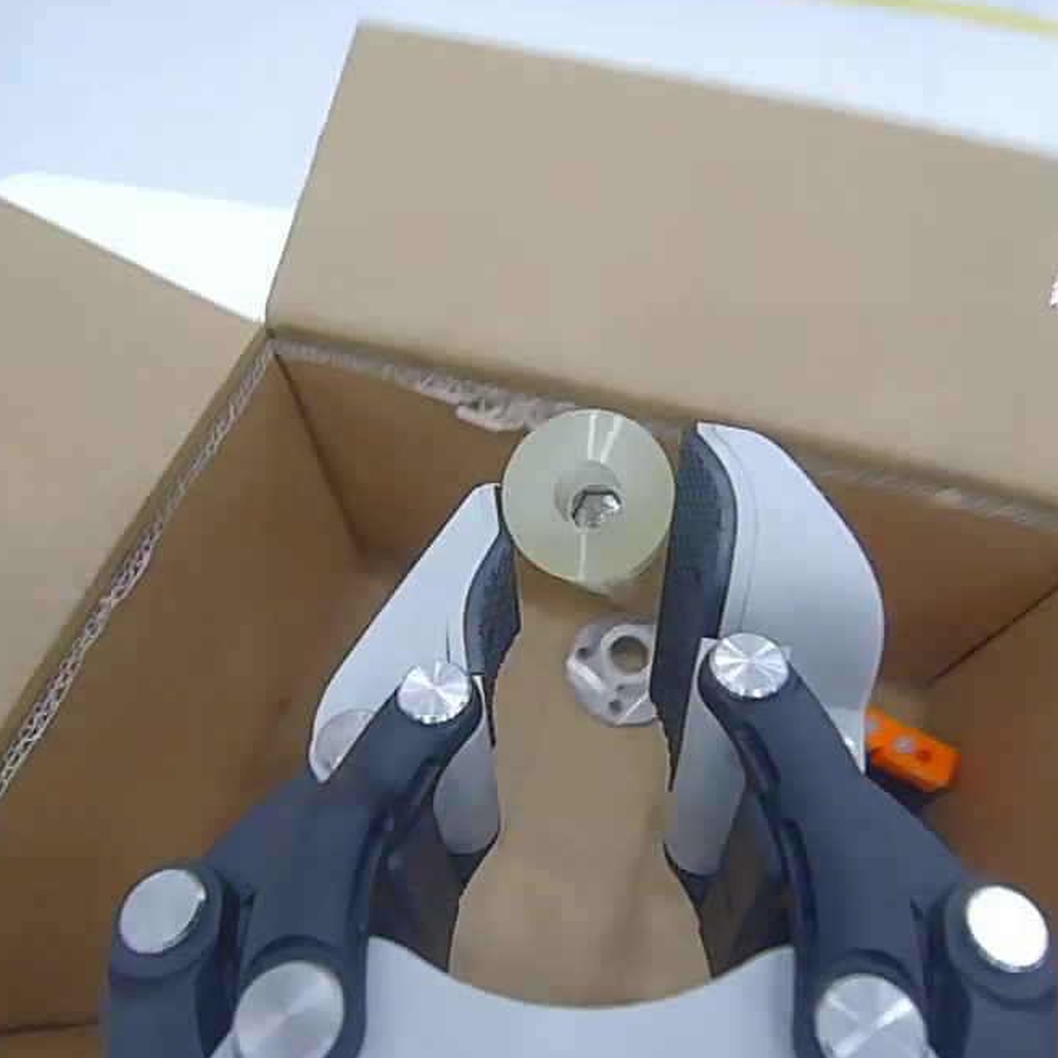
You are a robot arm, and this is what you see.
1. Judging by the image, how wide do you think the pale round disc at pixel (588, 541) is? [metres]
0.027 metres.
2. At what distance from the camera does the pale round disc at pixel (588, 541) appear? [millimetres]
121 millimetres.
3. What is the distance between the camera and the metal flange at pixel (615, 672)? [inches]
14.3 inches.
